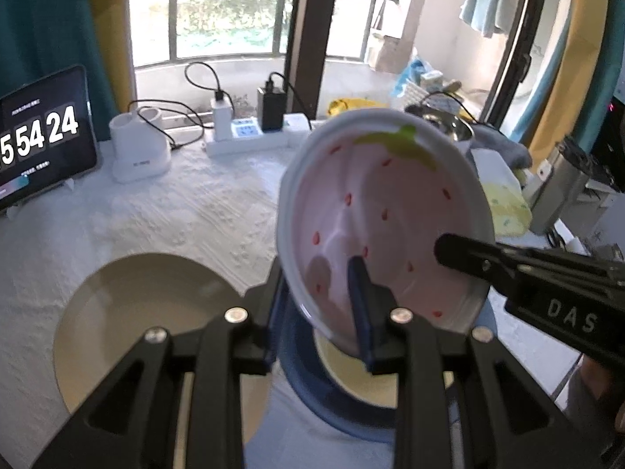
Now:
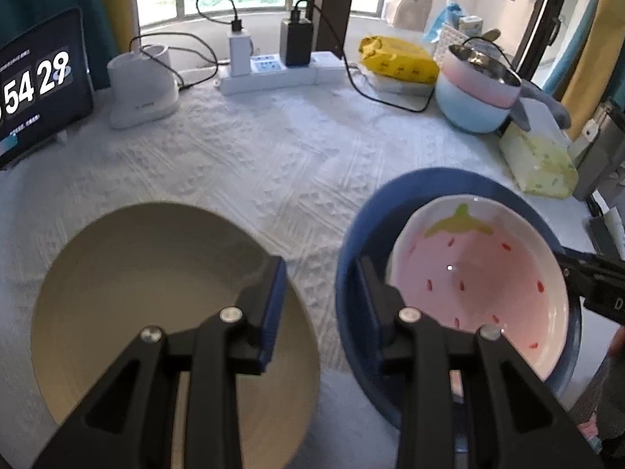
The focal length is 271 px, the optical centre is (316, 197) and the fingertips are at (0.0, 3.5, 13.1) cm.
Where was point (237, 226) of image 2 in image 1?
[218, 274]
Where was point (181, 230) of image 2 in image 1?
[176, 276]
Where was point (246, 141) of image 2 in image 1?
[227, 201]
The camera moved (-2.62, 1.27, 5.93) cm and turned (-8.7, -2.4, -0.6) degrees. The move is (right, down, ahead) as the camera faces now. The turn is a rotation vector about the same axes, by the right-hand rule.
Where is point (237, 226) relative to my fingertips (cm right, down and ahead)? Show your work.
Same point in image 1: (218, 274)
Lens distortion: small
Corrected for the turn = (218, 274) rotated by (8.7, 2.4, 0.6) degrees = (233, 229)
Parallax in x = 233 - 237 = -4 px, too small to triangulate
Depth by eye: about 15.9 cm
Right of the camera: about -4.8 cm
Down from the camera: about 1.8 cm
Offset = (right, down, depth) - fingertips = (-4.8, 1.8, 15.9) - (0.0, 3.5, 13.1) = (-4.8, -1.7, 2.8) cm
Is that point where the fingertips would close? no
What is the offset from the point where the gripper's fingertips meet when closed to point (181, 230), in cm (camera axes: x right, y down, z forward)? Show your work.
Same point in image 1: (176, 276)
Lens distortion: too large to triangulate
Depth by eye: about 16.6 cm
Right of the camera: about -9.1 cm
Down from the camera: about 2.2 cm
Offset = (right, down, depth) - fingertips = (-9.1, 2.2, 16.6) - (0.0, 3.5, 13.1) = (-9.1, -1.3, 3.5) cm
Is that point where the fingertips would close? no
